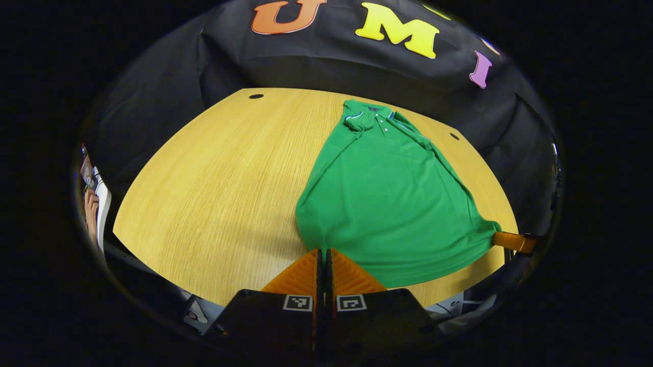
estimated depth of the spot at pixel (258, 72) (inches) ... 19.4
the spot at pixel (390, 144) depth from viewpoint (inches) ... 13.0
the spot at pixel (237, 79) depth value (inches) ... 20.1
